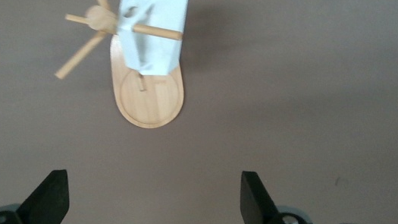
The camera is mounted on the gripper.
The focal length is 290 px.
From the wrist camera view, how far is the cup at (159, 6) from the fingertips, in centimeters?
21.9 cm

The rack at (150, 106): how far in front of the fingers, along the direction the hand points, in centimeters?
42.1 cm

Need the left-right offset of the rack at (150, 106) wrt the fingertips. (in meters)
0.035 m to the left

